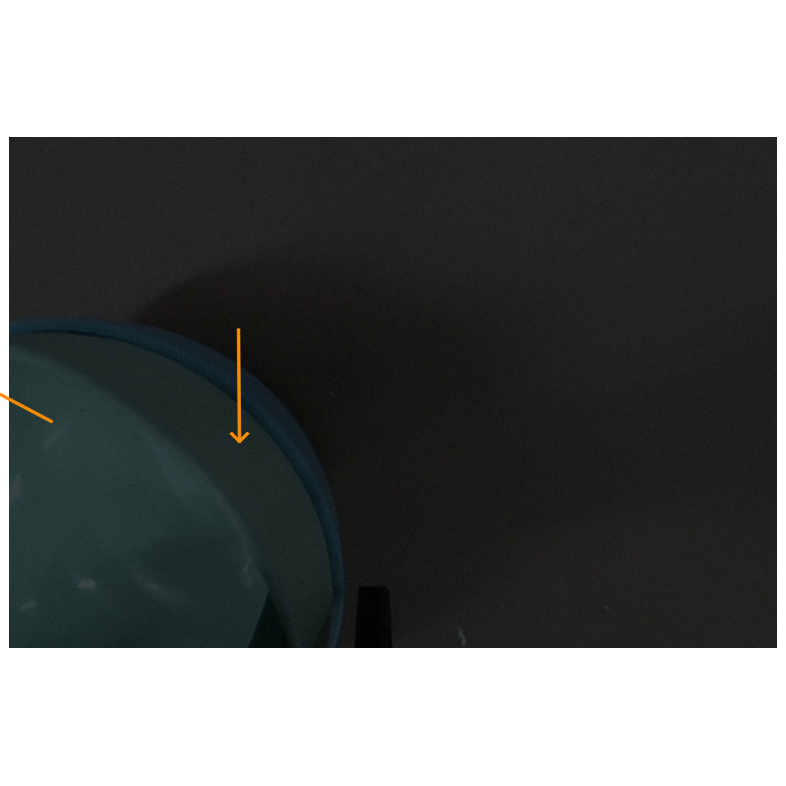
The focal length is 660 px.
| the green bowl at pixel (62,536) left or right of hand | Left. |
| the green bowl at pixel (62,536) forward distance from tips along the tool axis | 39 millimeters. |
